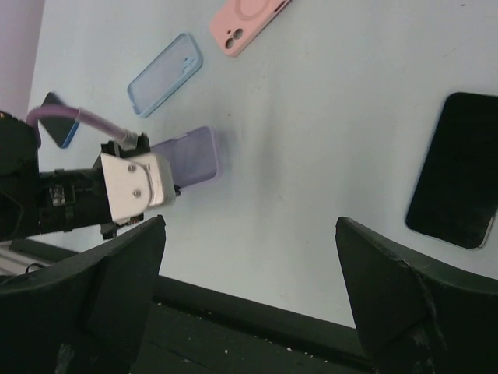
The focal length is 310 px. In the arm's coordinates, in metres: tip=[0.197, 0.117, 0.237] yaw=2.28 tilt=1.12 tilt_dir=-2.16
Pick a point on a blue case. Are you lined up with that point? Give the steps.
Blue case: at (180, 60)
Where the gripper would land if lowered straight down: (349, 231)
Error right in the picture ≈ -0.245 m
Error up in the picture ≈ 0.277 m
Picture right, in the arm's axes = (cos(yaw), sin(yaw)) = (cos(2.28), sin(2.28)) = (-0.651, 0.759)
Picture up, in the arm's axes = (-sin(yaw), cos(yaw)) = (-0.759, -0.651)
Move = error right × picture right + error up × picture up = -0.245 × (-0.651, 0.759) + 0.277 × (-0.759, -0.651) = (-0.051, -0.366) m
Goal = tip + move = (0.197, 0.117) + (-0.051, -0.366) = (0.146, -0.249) m
Length of the move = √((-0.051)² + (-0.366)²) = 0.370 m
Lined up (within 0.02 m)? 0.370 ≥ 0.02, so no
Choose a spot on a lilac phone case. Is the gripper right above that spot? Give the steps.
Lilac phone case: at (192, 155)
Where the gripper would land if lowered straight down: (349, 231)
Error right in the picture ≈ -0.190 m
Error up in the picture ≈ 0.104 m
Picture right, in the arm's axes = (cos(yaw), sin(yaw)) = (cos(2.28), sin(2.28)) = (-0.651, 0.759)
Picture up, in the arm's axes = (-sin(yaw), cos(yaw)) = (-0.759, -0.651)
Move = error right × picture right + error up × picture up = -0.190 × (-0.651, 0.759) + 0.104 × (-0.759, -0.651) = (0.045, -0.212) m
Goal = tip + move = (0.197, 0.117) + (0.045, -0.212) = (0.242, -0.095) m
Length of the move = √(0.045² + (-0.212)²) = 0.217 m
Lined up (within 0.02 m)? 0.217 ≥ 0.02, so no
